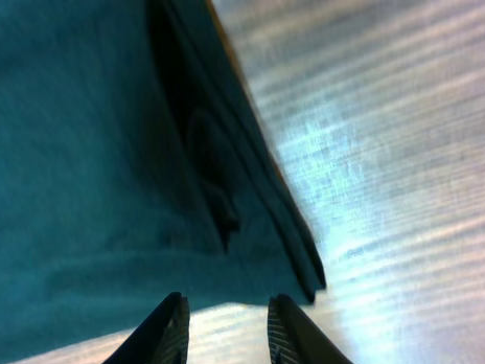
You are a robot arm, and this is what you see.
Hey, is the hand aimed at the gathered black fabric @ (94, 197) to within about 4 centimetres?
no
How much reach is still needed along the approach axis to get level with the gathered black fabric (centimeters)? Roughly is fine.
about 5 centimetres
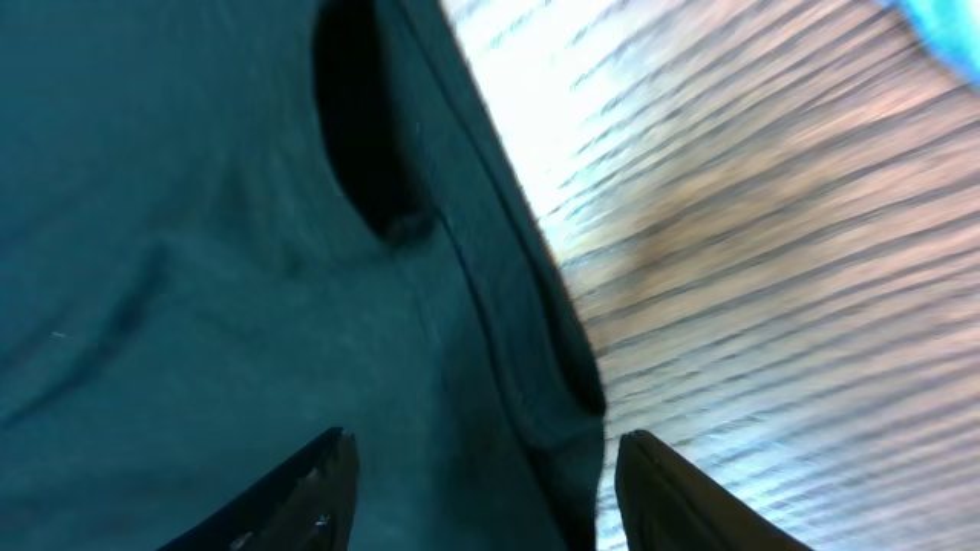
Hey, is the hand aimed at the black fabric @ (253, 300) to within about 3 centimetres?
no
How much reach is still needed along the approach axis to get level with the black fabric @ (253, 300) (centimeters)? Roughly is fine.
about 7 centimetres
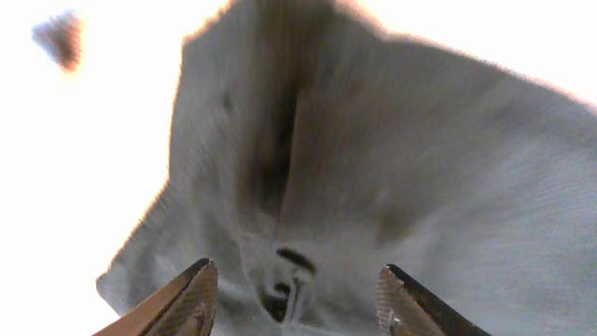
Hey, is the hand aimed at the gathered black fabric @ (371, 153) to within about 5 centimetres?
yes
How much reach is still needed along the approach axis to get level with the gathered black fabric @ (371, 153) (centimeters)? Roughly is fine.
about 5 centimetres
